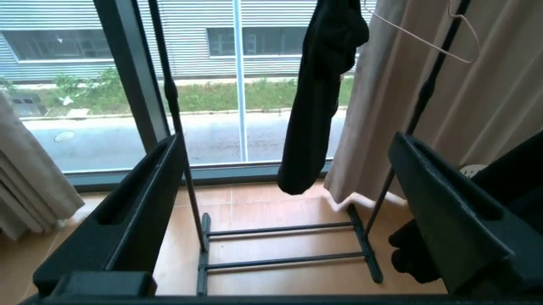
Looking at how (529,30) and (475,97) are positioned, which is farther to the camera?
(475,97)

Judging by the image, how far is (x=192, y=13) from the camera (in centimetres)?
107.5

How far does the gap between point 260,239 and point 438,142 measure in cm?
95.0

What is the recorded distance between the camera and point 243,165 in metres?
1.600

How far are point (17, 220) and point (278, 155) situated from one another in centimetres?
130.0

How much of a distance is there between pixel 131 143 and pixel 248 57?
751 mm

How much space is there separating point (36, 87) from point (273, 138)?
1104mm

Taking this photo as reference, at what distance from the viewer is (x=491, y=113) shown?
116.5 cm

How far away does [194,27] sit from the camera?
43.65 inches

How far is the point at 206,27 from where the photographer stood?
1117 millimetres

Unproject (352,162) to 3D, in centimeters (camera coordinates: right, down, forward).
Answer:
(39.0, 4.4, 130.0)

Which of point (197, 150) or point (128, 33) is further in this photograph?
point (197, 150)

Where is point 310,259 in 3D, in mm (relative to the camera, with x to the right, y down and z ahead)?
(190, 491, 1268)

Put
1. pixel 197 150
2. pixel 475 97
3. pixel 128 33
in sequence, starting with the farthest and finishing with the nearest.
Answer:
pixel 197 150
pixel 475 97
pixel 128 33

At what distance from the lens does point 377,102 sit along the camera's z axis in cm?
114.0

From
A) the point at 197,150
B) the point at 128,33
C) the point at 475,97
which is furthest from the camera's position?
the point at 197,150

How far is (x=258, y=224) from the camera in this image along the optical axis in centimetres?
139.7

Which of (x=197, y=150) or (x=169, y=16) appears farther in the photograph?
(x=197, y=150)

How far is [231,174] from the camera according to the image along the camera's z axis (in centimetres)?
155.1

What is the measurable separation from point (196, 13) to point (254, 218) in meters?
0.973

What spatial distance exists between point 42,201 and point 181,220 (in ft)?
2.105

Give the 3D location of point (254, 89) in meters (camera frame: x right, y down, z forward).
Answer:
(-0.070, -0.306, 1.335)

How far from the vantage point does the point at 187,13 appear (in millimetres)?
1073
